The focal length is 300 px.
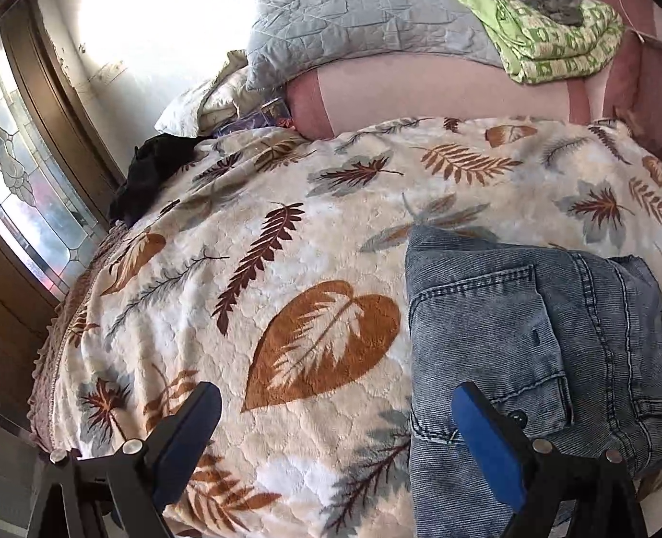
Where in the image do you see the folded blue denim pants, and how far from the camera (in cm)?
[518, 352], 15.6 cm

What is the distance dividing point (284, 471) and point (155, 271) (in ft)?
1.19

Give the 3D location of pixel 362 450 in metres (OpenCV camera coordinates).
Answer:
(0.022, 0.127, 0.178)

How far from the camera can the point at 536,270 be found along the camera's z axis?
17.6cm

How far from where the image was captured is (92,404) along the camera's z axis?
10.10 inches

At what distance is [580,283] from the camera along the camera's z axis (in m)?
0.16

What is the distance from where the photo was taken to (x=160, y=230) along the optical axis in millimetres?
466

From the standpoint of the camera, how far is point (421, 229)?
0.824 feet

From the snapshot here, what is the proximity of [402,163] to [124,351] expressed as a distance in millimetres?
496

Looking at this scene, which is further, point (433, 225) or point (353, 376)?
point (433, 225)

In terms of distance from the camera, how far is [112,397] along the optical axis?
24.4 cm

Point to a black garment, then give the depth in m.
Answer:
(154, 174), 0.659 m

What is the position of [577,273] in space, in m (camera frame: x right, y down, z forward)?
(0.180, -0.003, 0.160)

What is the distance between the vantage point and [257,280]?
335 millimetres

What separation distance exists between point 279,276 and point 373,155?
302 millimetres

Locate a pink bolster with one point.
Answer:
(432, 93)

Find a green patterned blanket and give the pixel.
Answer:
(557,40)

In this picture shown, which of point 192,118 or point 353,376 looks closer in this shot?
point 353,376

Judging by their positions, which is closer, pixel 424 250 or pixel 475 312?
pixel 475 312

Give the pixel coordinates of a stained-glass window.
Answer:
(5,184)

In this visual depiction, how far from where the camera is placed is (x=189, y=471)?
0.07 m

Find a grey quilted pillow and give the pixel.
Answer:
(365,26)

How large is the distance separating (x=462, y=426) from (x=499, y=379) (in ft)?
0.29
